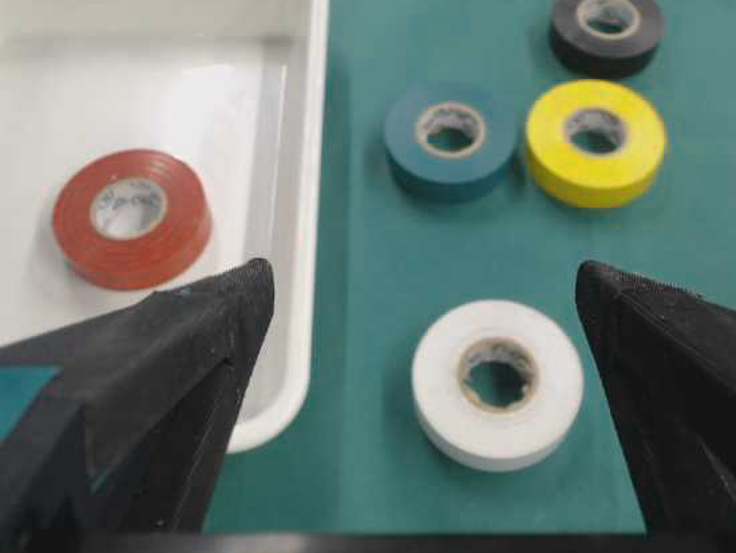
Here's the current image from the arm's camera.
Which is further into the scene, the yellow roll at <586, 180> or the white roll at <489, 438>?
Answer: yellow roll
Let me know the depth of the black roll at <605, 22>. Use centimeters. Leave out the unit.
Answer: 53.0
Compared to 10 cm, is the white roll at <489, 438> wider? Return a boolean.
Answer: False
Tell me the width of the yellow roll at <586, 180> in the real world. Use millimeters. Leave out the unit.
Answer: 74
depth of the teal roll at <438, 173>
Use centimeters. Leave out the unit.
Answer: 45.1
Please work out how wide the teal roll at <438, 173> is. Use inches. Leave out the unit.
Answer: 2.7
